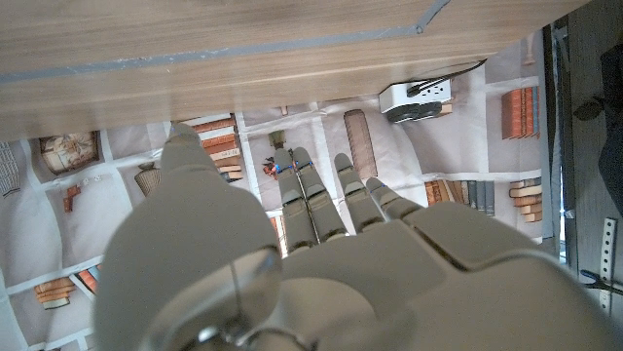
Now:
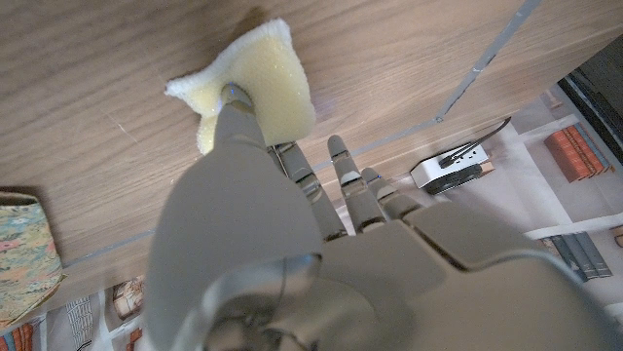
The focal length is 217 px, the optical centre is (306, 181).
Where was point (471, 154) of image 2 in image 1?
[438, 90]
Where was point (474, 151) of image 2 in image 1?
[442, 88]
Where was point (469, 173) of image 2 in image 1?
[430, 108]
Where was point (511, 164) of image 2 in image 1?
[467, 111]
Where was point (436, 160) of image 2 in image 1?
[406, 87]
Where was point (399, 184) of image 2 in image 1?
[365, 104]
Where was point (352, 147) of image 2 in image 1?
[324, 32]
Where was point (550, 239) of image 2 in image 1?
[467, 182]
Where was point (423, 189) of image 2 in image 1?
[385, 115]
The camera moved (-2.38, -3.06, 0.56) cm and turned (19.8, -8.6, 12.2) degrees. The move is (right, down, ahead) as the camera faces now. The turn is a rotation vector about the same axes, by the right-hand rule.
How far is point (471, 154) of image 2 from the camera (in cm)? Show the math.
In image 1: (438, 90)
Lens distortion: small, but non-square pixels can throw off triangulation
Estimated depth ≈ 48.0 cm
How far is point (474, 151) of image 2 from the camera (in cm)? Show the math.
In image 1: (442, 88)
Lens distortion: small, but non-square pixels can throw off triangulation
Estimated depth ≈ 48.1 cm
